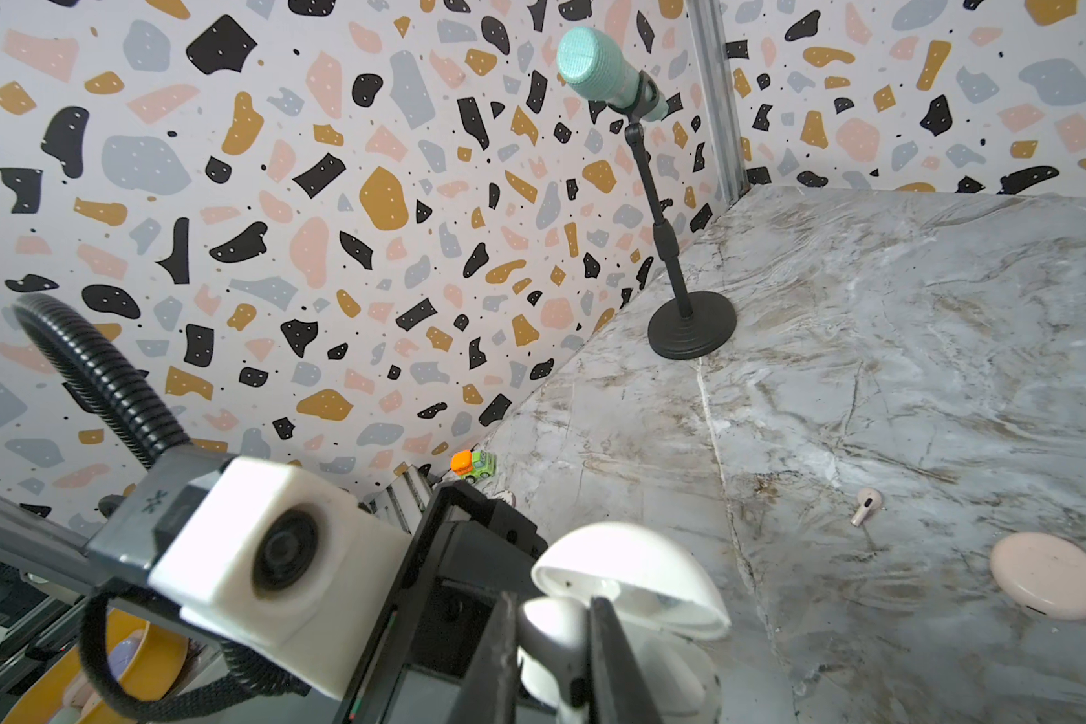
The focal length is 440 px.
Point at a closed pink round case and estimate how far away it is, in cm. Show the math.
Pixel: (1047, 584)
Edges: (1035, 610), (1063, 539)
Apparent size = sqrt((1063 - 1035)**2 + (610 - 539)**2) = 76 px
True size ~ 4.8 cm
Distance = focal length * true size / apparent size = 440 * 4.8 / 76 = 27.8 cm
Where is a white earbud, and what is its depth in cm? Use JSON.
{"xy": [549, 645], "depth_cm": 7.7}
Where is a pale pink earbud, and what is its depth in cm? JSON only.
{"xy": [867, 504], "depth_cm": 34.6}
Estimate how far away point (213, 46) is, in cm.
41.8
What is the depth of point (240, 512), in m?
0.10
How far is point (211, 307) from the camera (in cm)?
47.7
